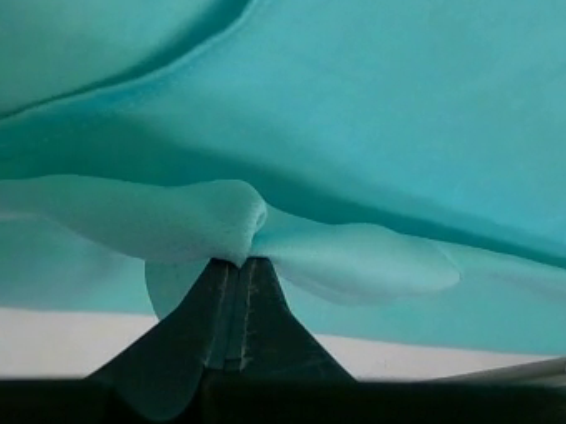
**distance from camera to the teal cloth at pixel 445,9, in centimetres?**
23.1 centimetres

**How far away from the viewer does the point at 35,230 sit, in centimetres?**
21.9 centimetres

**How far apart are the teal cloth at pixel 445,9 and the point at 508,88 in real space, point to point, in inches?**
2.4 inches

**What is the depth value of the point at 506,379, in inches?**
20.2 inches

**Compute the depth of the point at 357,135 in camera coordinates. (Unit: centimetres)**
25.5 centimetres

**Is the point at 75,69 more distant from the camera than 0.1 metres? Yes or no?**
Yes

